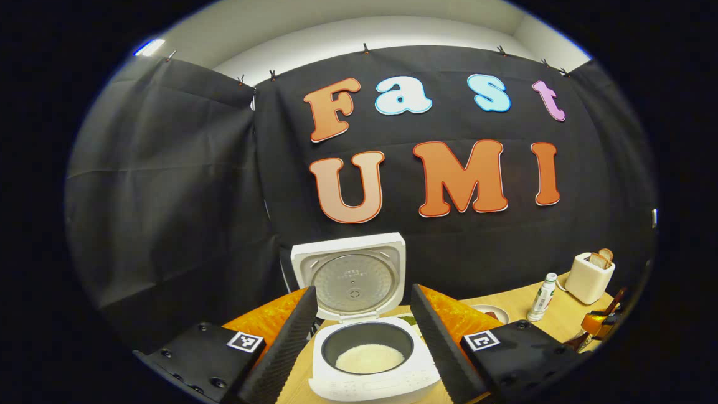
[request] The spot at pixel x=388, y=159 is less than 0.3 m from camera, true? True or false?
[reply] false
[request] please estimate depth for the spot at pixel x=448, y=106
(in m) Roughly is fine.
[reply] 0.63
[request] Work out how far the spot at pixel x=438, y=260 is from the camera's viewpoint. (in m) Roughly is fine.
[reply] 0.67
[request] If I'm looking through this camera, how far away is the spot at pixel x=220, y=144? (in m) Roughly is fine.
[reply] 0.68
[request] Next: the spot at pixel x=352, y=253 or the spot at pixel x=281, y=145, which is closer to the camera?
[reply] spot at pixel x=352, y=253
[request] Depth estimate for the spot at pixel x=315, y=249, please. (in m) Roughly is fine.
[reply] 0.38
